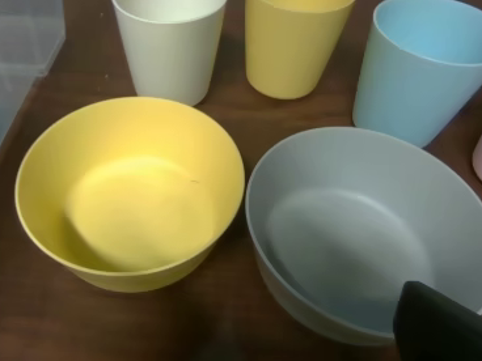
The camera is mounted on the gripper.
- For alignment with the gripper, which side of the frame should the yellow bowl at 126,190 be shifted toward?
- Right.
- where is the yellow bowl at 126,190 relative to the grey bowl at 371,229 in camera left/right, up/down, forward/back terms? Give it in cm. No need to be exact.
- Left 15 centimeters, up 2 centimeters and forward 2 centimeters.
